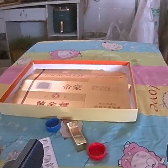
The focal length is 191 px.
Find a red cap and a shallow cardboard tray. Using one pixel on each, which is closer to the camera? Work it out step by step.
Red cap: at (96, 151), depth: about 30.7 cm
Shallow cardboard tray: at (66, 115), depth: about 37.4 cm
Depths: 30.7 < 37.4
Closer: red cap
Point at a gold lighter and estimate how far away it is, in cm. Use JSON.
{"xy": [76, 134], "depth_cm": 32.5}
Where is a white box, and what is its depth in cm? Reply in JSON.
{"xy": [50, 157], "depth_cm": 28.6}
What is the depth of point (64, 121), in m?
0.377
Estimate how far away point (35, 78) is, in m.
0.512
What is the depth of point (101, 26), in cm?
228.5
